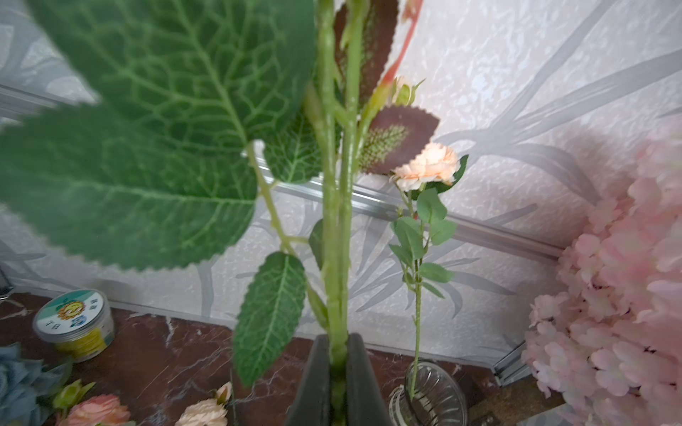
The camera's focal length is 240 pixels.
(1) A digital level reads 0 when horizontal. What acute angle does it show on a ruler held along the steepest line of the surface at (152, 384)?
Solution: 0°.
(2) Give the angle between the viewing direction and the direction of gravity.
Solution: 57°.
